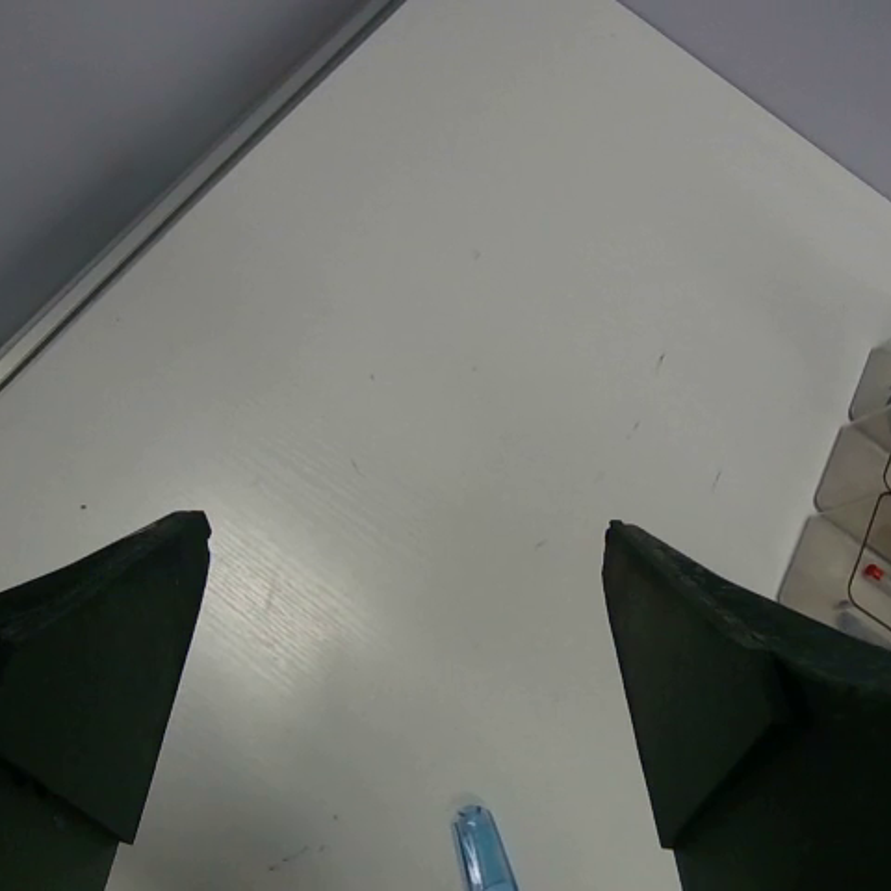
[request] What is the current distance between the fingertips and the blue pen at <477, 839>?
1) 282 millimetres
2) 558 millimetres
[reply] 1
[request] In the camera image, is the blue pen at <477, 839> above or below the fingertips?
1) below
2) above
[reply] 1
